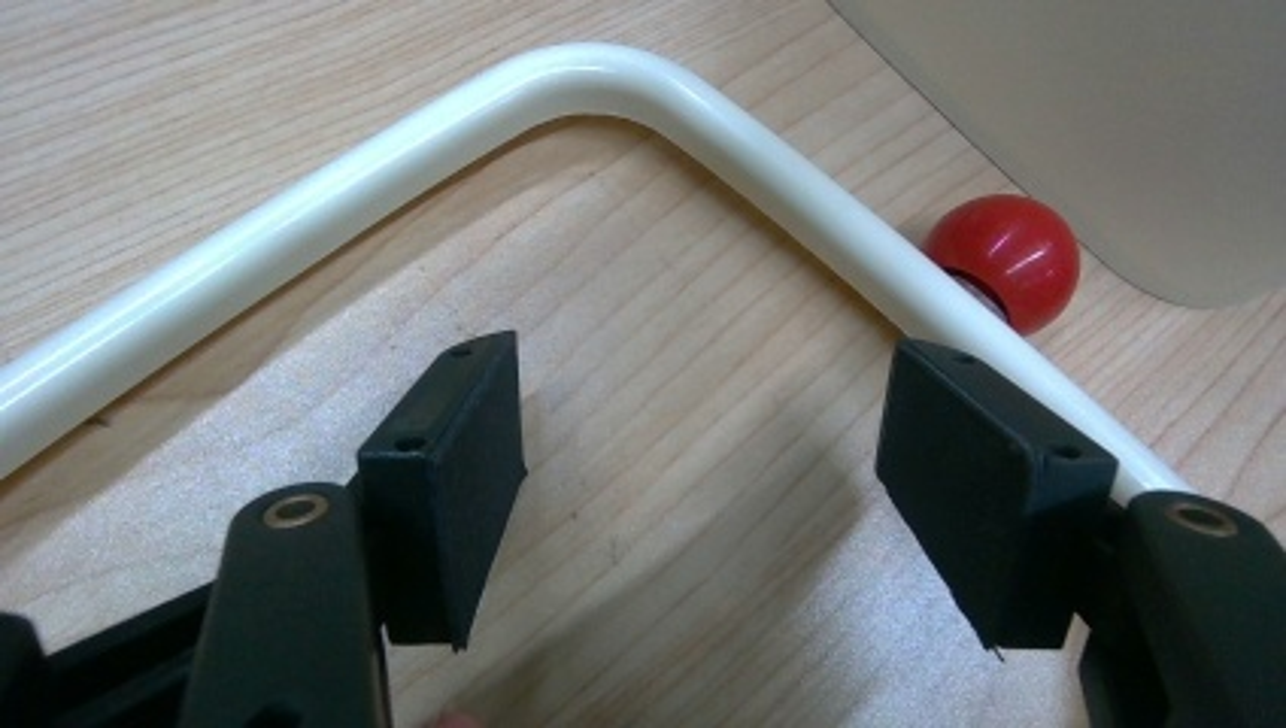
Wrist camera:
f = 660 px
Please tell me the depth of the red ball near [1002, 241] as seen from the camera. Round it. It's about 11 cm away.
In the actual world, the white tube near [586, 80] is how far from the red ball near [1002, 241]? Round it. It comes to 7 cm.
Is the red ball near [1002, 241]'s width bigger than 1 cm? Yep.
